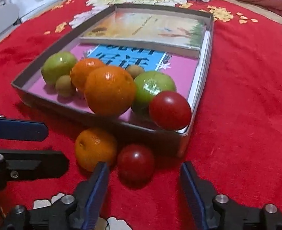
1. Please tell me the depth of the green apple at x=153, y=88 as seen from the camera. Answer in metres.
Close to 0.143 metres.
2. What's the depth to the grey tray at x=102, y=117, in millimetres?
I'd say 135 millimetres.
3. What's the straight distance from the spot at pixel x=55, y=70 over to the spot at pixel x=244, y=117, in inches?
My estimate is 8.7 inches.
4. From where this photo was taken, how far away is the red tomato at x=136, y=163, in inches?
Its depth is about 5.0 inches.
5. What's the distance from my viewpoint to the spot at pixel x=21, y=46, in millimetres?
The camera is 318 millimetres from the spot at pixel x=21, y=46.
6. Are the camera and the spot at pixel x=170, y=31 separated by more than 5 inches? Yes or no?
Yes.
